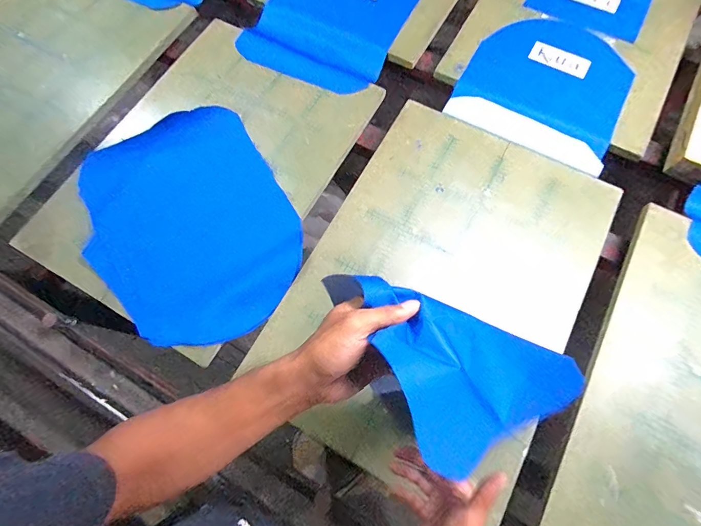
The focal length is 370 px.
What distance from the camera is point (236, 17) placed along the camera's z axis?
0.97 meters

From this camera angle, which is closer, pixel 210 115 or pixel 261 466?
pixel 261 466

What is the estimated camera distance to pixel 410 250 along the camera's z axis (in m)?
0.67

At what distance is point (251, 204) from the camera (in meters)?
0.69

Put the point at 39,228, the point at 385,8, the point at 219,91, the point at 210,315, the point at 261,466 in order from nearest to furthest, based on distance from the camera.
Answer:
1. the point at 261,466
2. the point at 210,315
3. the point at 39,228
4. the point at 219,91
5. the point at 385,8

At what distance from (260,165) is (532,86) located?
0.60m

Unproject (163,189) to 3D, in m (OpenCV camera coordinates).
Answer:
(-0.356, -0.140, 0.701)

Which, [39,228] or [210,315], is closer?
[210,315]

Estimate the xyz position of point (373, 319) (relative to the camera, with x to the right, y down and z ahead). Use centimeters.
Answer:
(1.9, 4.8, 31.1)

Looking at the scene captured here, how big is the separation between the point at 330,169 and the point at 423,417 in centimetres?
54.1

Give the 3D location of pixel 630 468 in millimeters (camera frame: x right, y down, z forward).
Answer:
(401, 295, 527)

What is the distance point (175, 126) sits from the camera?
712mm

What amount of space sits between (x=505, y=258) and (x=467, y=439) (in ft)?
1.35

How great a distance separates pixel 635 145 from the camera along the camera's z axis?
719 millimetres

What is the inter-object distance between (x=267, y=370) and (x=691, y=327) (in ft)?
2.25

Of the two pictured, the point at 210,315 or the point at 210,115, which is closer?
the point at 210,315

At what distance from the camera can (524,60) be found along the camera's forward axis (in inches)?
31.43

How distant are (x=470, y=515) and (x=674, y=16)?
1.08 metres

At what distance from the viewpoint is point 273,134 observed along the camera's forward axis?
2.435ft

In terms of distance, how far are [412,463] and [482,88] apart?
2.427 feet

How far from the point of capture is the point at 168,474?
0.33 m

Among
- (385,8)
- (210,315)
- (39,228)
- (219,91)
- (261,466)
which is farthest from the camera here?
(385,8)

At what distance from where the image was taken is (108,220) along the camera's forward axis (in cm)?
68.2
